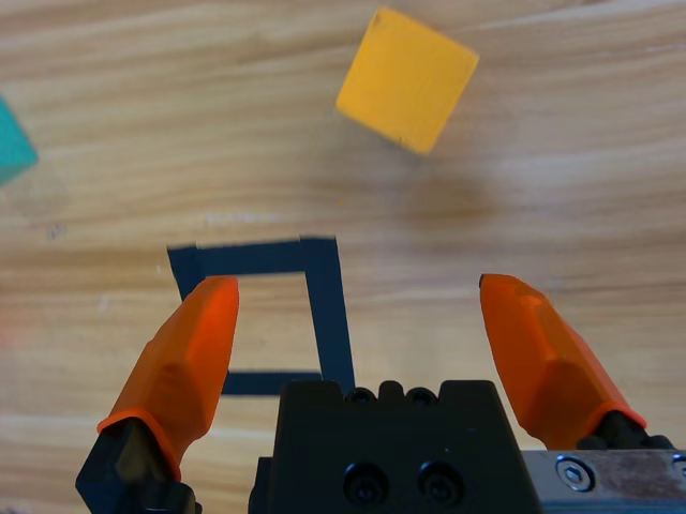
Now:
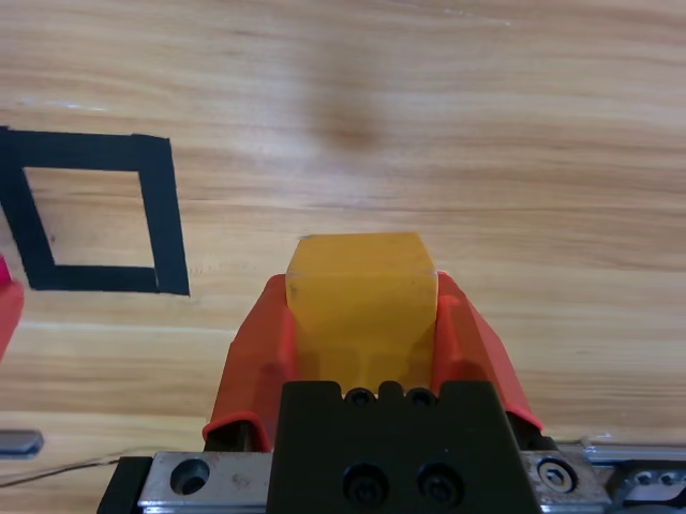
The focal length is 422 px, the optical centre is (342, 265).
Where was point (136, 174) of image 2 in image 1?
[303, 275]
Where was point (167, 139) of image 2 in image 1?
[333, 238]
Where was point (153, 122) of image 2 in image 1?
[320, 223]
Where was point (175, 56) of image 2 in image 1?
[340, 157]
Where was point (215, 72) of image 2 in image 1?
[380, 166]
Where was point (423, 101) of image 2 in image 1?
[621, 157]
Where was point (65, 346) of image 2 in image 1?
[234, 454]
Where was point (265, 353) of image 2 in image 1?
on the gripper
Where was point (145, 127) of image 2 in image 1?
[312, 230]
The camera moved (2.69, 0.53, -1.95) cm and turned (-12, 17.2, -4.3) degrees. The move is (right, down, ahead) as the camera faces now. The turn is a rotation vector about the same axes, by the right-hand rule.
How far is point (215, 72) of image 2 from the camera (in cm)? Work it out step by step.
Match in image 1: (380, 166)
Lens distortion: small
Corrected for the turn = (380, 166) rotated by (12, -17.2, 4.3) degrees = (261, 62)
Shift in x = 261 − 215 = 46 px
Pixels from centre = 261 − 342 = -81 px
Depth = (focal length × move right − pixels from centre × move ahead) / shift = (422 × 2.69 − (-81) × (-1.95)) / 46 = (1135.18 − 157.95) / 46 = 977.23 / 46 = 21.2 cm
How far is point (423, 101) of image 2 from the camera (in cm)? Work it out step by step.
Match in image 1: (621, 157)
Lens distortion: small
Corrected for the turn = (621, 157) rotated by (12, -17.2, 4.3) degrees = (487, 95)
Shift in x = 487 − 423 = 64 px
Pixels from centre = 487 − 342 = 145 px
Depth = (focal length × move right − pixels from centre × move ahead) / shift = (422 × 2.69 − 145 × (-1.95)) / 64 = (1135.18 − (-282.75)) / 64 = 1417.93 / 64 = 22.2 cm
